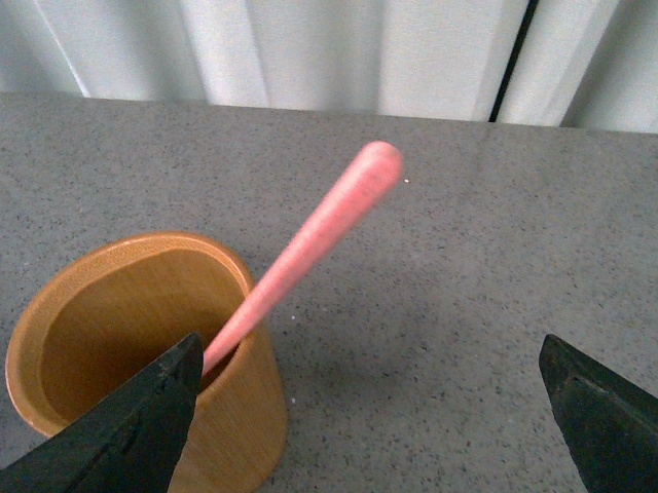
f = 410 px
Question: what's the side-to-side gap from the fingers to the cup
Answer: For the fingers to line up with the cup, the hand should shift 8.5 cm left.

Question: By how much should the gripper move forward to bring its tips level with the cup?
Answer: In the pointing direction, the distance still to close between the jaws and the cup is 6.4 cm.

